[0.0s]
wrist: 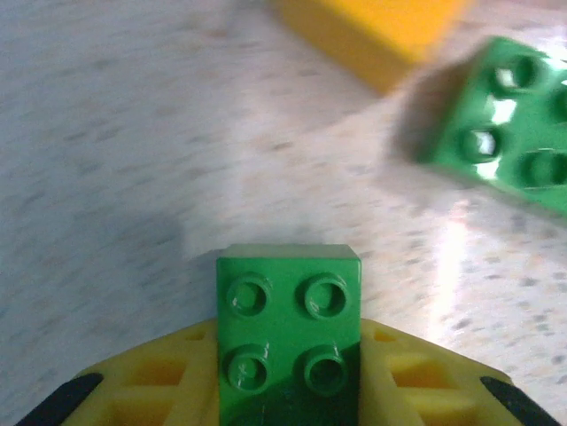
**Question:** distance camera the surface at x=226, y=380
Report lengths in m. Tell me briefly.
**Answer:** Close to 0.076 meters.

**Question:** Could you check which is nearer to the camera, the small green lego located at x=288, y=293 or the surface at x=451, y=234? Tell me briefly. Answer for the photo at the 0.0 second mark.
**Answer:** The small green lego located at x=288, y=293, it seems.

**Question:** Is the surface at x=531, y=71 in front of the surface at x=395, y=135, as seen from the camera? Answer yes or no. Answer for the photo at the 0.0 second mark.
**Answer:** yes

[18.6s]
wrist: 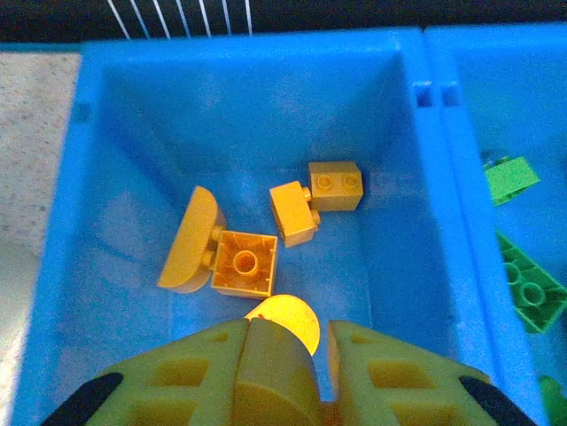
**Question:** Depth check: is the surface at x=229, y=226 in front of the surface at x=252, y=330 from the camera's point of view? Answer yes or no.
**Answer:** no

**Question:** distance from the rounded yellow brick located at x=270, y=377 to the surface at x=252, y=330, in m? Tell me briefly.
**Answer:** Roughly 0.017 meters.

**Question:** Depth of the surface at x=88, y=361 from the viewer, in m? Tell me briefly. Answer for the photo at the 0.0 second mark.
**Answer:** Approximately 0.113 meters.

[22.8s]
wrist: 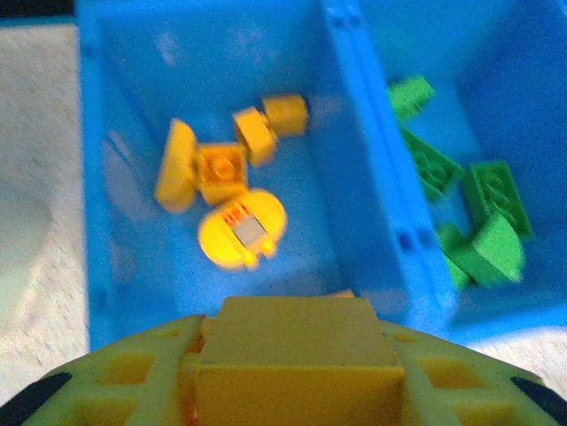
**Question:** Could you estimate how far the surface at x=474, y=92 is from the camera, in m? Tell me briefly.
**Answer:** It's about 0.304 meters away.

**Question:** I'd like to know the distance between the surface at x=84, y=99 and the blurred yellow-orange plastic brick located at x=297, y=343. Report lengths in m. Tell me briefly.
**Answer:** Somewhere around 0.178 meters.

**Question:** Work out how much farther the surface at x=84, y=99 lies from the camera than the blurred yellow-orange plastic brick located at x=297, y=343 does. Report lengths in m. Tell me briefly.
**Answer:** Just about 0.116 meters.

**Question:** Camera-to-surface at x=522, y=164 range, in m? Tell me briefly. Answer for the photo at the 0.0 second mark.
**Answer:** It's about 0.079 meters away.

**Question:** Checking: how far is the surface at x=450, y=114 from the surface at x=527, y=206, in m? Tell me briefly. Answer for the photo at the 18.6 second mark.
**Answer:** roughly 0.147 meters

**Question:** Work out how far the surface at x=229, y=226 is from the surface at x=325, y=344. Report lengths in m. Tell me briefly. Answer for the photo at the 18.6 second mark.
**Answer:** ~0.097 meters

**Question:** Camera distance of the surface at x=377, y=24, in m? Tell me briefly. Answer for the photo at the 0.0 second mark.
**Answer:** The camera is 0.067 meters from the surface at x=377, y=24.

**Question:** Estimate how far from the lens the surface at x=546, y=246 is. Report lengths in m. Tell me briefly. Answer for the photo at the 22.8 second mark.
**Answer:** 0.260 meters, roughly.

